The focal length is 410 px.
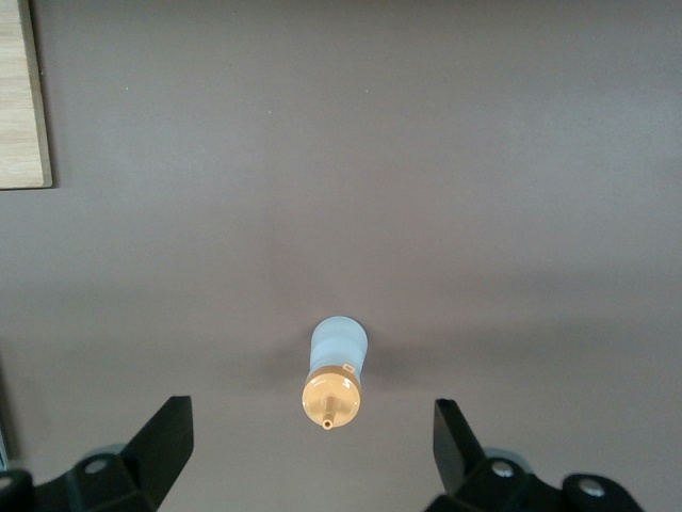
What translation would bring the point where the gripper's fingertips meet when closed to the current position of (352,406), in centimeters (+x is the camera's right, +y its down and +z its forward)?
(1.8, 7.4, 20.7)

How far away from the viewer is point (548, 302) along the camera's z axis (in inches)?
20.09

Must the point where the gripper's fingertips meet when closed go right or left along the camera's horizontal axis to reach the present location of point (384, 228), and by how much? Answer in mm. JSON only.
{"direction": "right", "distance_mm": 60}

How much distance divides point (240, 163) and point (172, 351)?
26.0 centimetres

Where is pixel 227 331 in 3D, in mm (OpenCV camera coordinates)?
(-150, 94, 531)

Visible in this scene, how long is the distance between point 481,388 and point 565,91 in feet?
1.23

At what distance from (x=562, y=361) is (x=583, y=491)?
1.597ft

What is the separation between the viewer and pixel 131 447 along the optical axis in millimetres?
115

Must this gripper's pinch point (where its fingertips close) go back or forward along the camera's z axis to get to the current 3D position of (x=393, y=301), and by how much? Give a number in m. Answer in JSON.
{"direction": "forward", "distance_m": 0.353}

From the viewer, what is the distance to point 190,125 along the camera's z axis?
496 mm

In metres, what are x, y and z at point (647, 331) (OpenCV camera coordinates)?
(0.380, 0.092, 0.511)

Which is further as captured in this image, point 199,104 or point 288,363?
point 288,363

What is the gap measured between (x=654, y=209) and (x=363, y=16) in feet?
1.36

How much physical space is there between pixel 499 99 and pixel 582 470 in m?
0.49

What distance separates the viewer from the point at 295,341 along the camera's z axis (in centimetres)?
52.9

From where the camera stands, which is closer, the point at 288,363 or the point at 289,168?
the point at 289,168

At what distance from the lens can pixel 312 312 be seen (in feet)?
1.72

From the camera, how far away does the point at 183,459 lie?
0.14 meters

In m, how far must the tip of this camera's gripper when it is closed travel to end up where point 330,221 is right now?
0.36

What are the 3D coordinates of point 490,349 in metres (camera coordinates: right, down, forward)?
(0.186, 0.116, 0.521)

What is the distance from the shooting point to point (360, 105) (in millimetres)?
485

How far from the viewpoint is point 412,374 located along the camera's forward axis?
0.53 metres

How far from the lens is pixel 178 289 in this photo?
526mm

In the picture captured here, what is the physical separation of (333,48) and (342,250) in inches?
9.30
